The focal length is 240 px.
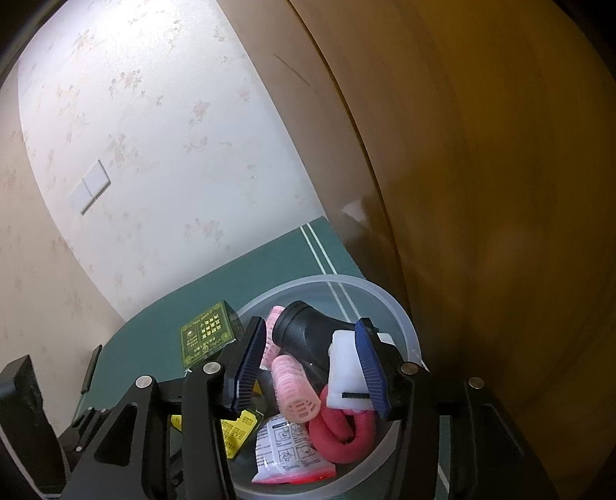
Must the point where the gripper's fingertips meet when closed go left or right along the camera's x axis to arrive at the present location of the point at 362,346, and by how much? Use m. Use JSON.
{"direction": "right", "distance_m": 0.023}

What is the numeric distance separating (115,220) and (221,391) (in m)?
0.701

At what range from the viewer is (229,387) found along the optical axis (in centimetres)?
6.7

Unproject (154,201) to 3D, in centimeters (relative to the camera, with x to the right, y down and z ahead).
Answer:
(-40.9, -14.9, 51.9)

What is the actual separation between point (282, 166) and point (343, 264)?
37.2 cm

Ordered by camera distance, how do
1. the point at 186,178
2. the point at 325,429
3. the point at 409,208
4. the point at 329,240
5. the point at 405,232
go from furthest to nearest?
the point at 186,178 > the point at 329,240 > the point at 405,232 > the point at 409,208 > the point at 325,429

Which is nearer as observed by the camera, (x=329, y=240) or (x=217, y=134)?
(x=329, y=240)

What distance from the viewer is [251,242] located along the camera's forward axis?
62.9 centimetres

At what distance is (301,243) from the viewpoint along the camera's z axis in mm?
339

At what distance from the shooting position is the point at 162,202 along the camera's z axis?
0.526 m

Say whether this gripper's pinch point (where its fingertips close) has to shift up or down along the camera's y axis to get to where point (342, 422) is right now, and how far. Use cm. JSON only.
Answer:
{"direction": "down", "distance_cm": 7.4}

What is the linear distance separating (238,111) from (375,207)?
44.6 centimetres

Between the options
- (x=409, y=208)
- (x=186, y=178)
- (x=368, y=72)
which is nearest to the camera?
(x=368, y=72)

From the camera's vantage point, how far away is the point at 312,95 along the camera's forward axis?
0.217 meters

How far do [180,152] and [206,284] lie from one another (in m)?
0.355

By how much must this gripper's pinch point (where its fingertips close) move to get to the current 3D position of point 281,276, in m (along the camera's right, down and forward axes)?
(-0.038, -0.012, 0.182)

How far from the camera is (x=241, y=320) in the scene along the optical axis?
25.0 centimetres

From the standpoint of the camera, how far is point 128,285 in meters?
0.601

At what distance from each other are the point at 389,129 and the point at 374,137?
2.7 cm

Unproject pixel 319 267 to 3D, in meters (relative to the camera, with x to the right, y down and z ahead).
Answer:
(0.013, 0.012, 0.295)

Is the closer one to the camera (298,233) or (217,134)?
(298,233)

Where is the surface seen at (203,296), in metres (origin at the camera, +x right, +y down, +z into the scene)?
(-0.169, 0.062, 0.350)

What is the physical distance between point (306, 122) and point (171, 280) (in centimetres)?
58.4

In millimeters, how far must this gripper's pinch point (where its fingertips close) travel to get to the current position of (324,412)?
69

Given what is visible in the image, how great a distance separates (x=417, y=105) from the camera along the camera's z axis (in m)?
0.091

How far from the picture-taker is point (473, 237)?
104mm

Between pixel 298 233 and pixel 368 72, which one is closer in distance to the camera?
pixel 368 72
